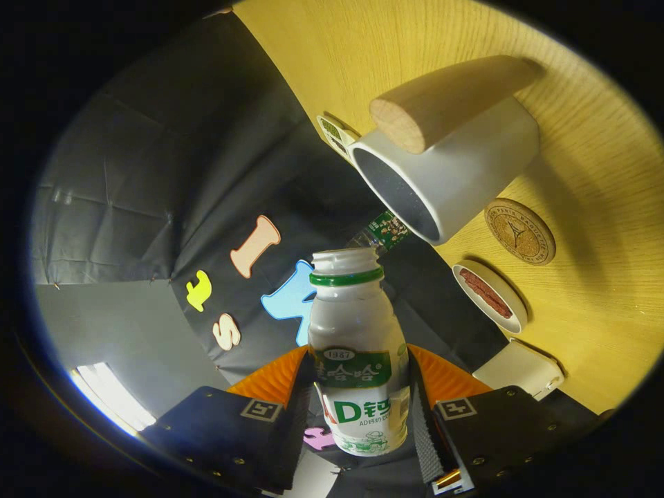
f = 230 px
1. Does the camera see the point at <424, 254> from a shorter distance than the point at <472, 164>? Yes or no?
no
2. Looking at this photo, is the point at <187, 176> farther from the camera than the point at <185, 327>? Yes or no?
no
3. Taking the point at <375, 404> as the reference, how far behind it is the point at <186, 173> in depth?
25.5 in
